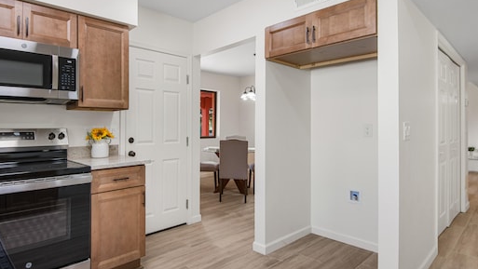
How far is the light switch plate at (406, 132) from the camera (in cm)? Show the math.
Endpoints: (406, 121), (406, 140)
Real size ≈ 13.2 cm
Apparent size = 140 - 121 = 19 px
Focal length ≈ 300 px
Distance from the camera = focal length * real size / apparent size = 300 * 13.2 / 19 = 208.4 cm
